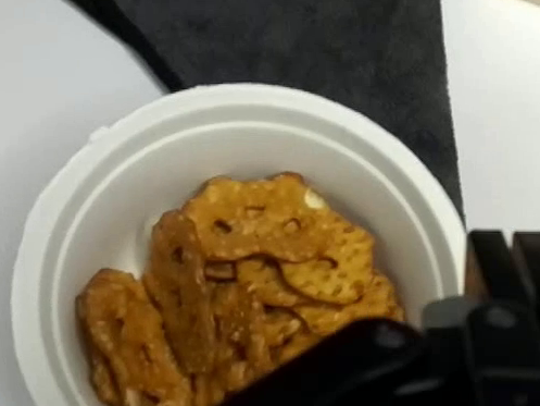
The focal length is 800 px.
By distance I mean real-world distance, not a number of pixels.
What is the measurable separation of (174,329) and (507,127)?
0.19 metres

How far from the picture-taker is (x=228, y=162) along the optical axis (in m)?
0.31

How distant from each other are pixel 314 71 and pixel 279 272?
11.3cm

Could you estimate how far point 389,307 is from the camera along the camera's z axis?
29.7 centimetres

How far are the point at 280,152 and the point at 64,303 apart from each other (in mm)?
96

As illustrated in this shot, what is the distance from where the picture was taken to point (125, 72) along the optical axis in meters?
0.36

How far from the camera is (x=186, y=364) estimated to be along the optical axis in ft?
0.95

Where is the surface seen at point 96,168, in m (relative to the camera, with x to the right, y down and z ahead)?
(-0.058, -0.012, 0.279)

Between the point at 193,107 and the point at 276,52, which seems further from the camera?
the point at 276,52

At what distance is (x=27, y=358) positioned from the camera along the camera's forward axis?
25.2cm

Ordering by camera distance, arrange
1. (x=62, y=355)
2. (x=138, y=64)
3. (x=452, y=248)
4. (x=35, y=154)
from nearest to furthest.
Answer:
(x=62, y=355), (x=452, y=248), (x=35, y=154), (x=138, y=64)

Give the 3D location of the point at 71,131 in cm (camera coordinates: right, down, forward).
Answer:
(-8.3, -3.0, 34.8)

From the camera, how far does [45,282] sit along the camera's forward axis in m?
0.26

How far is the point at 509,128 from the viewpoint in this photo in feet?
1.24

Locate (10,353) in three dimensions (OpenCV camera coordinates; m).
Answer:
(-0.095, 0.056, 0.310)

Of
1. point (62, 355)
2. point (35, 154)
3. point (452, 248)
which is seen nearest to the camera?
point (62, 355)

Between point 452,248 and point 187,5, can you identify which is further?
point 187,5

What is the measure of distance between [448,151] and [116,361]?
0.555 feet

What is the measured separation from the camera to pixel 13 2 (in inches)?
14.54

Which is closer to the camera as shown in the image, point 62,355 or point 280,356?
point 62,355

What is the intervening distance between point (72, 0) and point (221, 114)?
4.62 inches

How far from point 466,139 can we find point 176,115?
151 millimetres

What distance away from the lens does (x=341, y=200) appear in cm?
31.6
